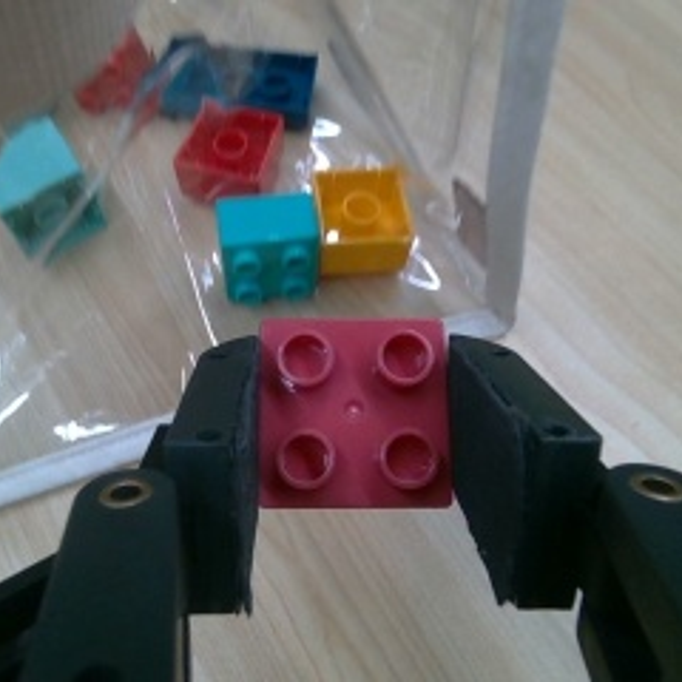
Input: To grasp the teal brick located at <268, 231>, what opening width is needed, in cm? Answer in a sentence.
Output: In reality, the teal brick located at <268, 231> is 3.0 centimeters wide.
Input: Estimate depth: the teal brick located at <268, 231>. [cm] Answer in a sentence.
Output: The teal brick located at <268, 231> lies at roughly 19.4 centimeters from the camera.
